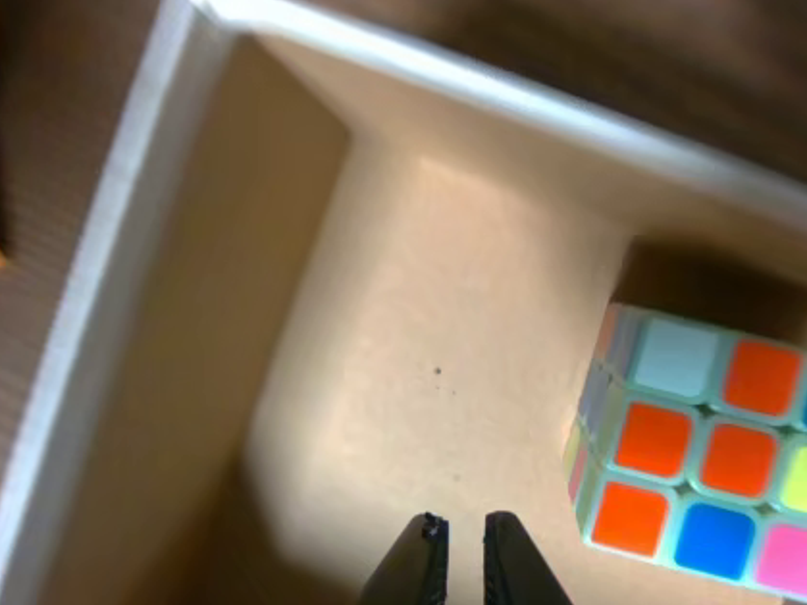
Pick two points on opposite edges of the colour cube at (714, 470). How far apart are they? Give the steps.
Real size: about 5.4 cm
Endpoints: (690, 570), (749, 335)
Size in pixels = sqrt((749 - 690)^2 + (570 - 335)^2) = 242 px
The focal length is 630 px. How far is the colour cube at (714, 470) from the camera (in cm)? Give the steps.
Distance = focal length * real size / size in pixels = 630 * 5.4 / 242 = 14.1 cm
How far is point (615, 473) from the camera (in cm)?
13.8
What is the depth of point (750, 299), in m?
0.19
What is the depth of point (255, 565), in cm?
21.0
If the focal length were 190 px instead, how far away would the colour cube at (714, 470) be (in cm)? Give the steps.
Distance = focal length * real size / size in pixels = 190 * 5.4 / 242 = 4.2 cm
